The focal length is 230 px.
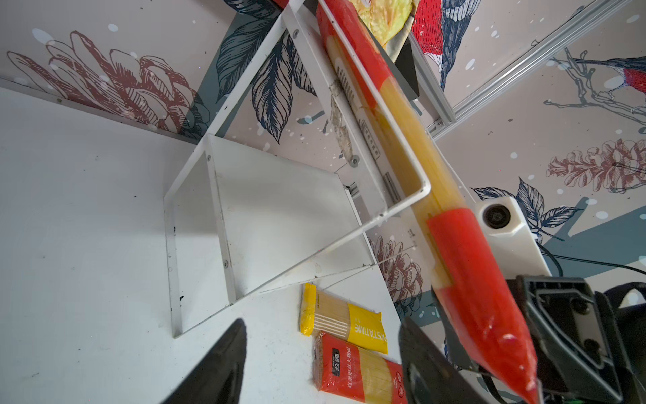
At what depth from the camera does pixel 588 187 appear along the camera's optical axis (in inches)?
20.72

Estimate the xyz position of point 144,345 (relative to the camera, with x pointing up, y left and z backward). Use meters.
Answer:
(-0.170, 0.216, -0.277)

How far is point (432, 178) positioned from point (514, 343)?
79mm

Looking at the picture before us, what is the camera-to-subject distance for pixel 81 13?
304mm

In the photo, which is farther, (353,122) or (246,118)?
(246,118)

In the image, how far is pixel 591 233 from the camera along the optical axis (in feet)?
1.689

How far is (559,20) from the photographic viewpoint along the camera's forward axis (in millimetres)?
564

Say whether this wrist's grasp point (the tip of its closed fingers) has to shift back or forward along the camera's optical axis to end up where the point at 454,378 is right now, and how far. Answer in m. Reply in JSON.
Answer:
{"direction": "back", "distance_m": 0.031}

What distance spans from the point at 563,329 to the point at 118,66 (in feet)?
1.957

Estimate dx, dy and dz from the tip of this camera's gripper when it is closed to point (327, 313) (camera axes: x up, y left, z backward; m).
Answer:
(-0.177, -0.013, -0.382)

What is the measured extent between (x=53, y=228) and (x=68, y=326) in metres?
0.110

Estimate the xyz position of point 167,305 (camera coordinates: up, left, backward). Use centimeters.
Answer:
(-13.9, 21.2, -31.2)

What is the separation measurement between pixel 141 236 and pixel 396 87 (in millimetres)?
379

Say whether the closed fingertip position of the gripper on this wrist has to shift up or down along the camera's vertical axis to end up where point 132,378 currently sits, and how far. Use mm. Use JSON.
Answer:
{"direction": "down", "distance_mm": 141}

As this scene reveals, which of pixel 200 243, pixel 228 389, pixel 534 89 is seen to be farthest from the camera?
pixel 534 89

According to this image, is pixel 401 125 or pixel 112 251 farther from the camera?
pixel 112 251

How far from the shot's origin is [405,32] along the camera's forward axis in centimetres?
31.8

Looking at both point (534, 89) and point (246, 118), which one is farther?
point (534, 89)

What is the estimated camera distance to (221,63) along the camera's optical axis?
16.32 inches

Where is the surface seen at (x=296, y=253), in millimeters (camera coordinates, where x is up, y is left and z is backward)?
(-70, 33, -303)

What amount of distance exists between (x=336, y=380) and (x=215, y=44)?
592 mm

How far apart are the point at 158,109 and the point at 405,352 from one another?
53.5 centimetres

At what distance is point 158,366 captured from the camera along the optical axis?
10.92 inches

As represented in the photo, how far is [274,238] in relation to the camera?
289 millimetres

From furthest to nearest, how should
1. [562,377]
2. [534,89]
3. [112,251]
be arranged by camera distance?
[534,89] > [112,251] > [562,377]

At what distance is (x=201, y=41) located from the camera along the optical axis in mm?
377

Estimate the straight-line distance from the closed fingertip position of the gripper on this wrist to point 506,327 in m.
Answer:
0.084
